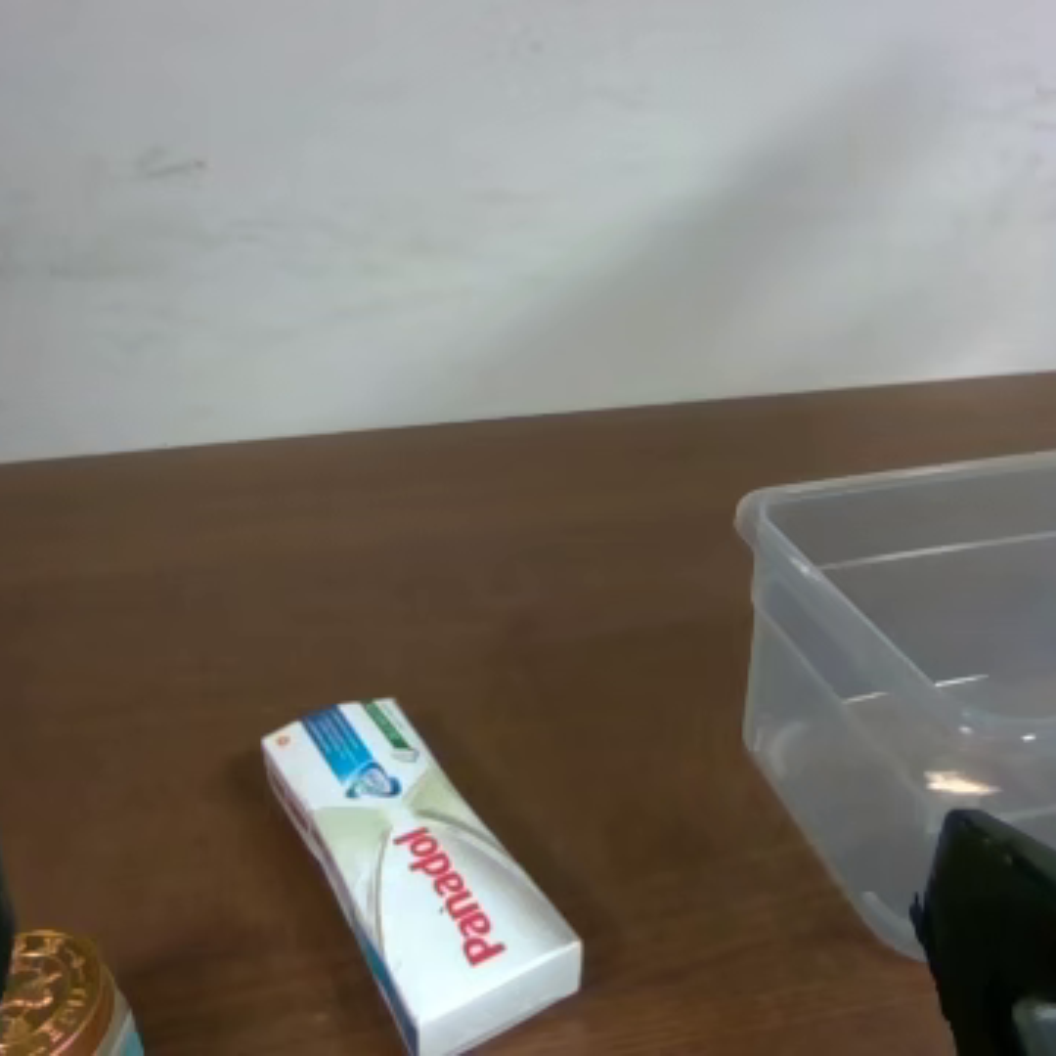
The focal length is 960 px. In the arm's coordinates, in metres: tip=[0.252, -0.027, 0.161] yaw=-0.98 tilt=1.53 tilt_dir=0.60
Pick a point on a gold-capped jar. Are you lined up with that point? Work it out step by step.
Gold-capped jar: at (66, 1016)
Spot straight below the gripper: below the picture
Offset right in the picture ≈ -0.092 m
Offset up in the picture ≈ 0.064 m
Picture right, in the arm's axes = (cos(yaw), sin(yaw)) = (cos(-0.98), sin(-0.98)) = (0.557, -0.830)
Picture up, in the arm's axes = (-sin(yaw), cos(yaw)) = (0.830, 0.557)
Move = offset right × picture right + offset up × picture up = -0.092 × (0.557, -0.830) + 0.064 × (0.830, 0.557) = (0.002, 0.112) m
Goal = tip + move = (0.252, -0.027) + (0.002, 0.112) = (0.254, 0.085) m
Distance to move = √(0.002² + 0.112²) = 0.112 m
Lined up (within 0.02 m)? 0.112 ≥ 0.02, so no
